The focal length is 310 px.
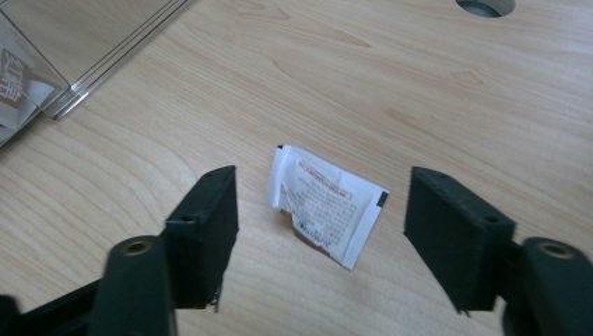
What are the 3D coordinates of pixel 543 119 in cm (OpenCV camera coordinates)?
(16.2, -3.1, 19.7)

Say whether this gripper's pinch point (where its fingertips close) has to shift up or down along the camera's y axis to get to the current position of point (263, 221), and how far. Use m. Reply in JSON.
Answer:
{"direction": "down", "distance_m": 0.023}

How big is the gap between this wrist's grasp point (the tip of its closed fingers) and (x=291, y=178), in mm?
28

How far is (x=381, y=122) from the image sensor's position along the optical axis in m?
0.20

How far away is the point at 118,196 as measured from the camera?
17.5 cm

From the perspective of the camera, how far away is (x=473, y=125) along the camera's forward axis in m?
0.20

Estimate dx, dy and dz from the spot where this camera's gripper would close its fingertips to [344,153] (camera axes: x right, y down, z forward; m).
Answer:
(0.021, -0.015, 0.075)

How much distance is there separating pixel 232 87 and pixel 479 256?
186 millimetres

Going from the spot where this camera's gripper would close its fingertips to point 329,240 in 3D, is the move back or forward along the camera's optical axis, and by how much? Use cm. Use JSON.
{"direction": "forward", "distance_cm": 2.5}

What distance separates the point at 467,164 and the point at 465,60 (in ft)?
0.30

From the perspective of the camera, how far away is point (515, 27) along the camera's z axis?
9.48 inches

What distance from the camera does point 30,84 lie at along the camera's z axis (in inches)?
7.65

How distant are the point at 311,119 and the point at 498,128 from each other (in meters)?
0.12

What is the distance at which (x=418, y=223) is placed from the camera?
0.307 feet

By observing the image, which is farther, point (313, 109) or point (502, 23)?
point (502, 23)

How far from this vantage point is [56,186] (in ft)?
0.59

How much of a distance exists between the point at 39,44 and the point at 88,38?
1.44 inches

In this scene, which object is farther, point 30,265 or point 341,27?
point 341,27

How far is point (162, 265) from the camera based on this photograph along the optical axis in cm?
6.1

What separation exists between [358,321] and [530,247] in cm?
9.9

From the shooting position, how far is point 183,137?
19.4cm

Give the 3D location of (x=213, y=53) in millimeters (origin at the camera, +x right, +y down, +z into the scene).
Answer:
(-63, -87, 231)

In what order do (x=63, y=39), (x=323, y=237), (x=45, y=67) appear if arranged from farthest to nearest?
(x=63, y=39)
(x=45, y=67)
(x=323, y=237)

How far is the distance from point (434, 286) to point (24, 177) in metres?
0.24

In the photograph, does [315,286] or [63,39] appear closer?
[315,286]

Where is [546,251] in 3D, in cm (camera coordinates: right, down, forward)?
(5.3, 1.8, 6.4)

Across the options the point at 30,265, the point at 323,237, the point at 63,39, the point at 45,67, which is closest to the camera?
the point at 323,237
